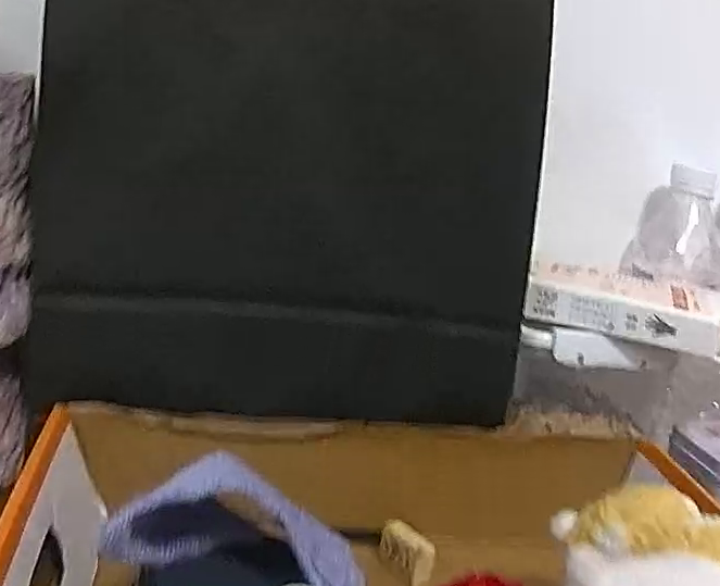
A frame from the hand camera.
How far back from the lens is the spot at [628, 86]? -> About 0.531 m from the camera.
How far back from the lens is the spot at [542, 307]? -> About 0.445 m from the camera.
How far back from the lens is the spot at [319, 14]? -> About 0.383 m from the camera.
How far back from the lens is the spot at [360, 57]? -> About 0.389 m from the camera.
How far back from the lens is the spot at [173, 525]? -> About 0.276 m from the camera.
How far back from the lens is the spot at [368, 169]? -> About 0.401 m from the camera.
